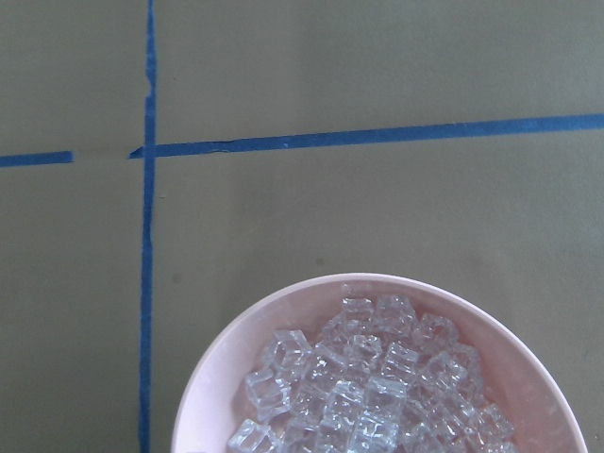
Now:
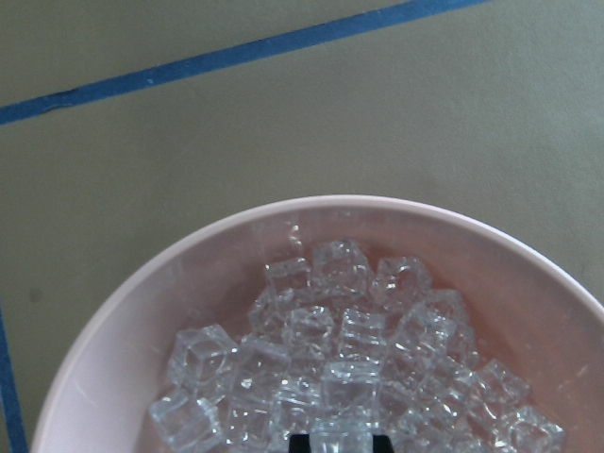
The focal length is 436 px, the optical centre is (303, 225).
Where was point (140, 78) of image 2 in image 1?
[278, 141]
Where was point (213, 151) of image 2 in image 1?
[320, 204]
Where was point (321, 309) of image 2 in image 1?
[375, 338]
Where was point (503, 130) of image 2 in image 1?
[544, 233]
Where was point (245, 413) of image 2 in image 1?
[309, 396]
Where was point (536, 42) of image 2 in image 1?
[586, 170]
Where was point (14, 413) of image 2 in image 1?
[147, 356]
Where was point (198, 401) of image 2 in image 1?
[277, 380]
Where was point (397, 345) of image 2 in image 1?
[422, 377]
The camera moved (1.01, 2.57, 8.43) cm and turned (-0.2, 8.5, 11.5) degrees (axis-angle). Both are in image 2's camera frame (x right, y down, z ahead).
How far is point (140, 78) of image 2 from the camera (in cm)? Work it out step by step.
In image 1: (278, 141)
Lens distortion: small
Without the rotation = (278, 141) rotated by (0.2, -8.5, -11.5) degrees = (195, 151)
Parallax in y = 151 - 78 = 73 px
Pixels from centre = 151 - 225 = -74 px
Depth = (focal length × move down - pixels from centre × move ahead) / parallax = (436 × 2.57 - (-74) × 8.43) / 73 = (1120.52 - (-623.82)) / 73 = 1744.34 / 73 = 23.9 cm
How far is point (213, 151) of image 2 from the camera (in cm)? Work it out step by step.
In image 1: (320, 204)
Lens distortion: small
Without the rotation = (320, 204) rotated by (0.2, -8.5, -11.5) degrees = (251, 206)
Parallax in y = 206 - 151 = 55 px
Pixels from centre = 206 - 225 = -19 px
Depth = (focal length × move down - pixels from centre × move ahead) / parallax = (436 × 2.57 - (-19) × 8.43) / 55 = (1120.52 - (-160.17)) / 55 = 1280.69 / 55 = 23.3 cm
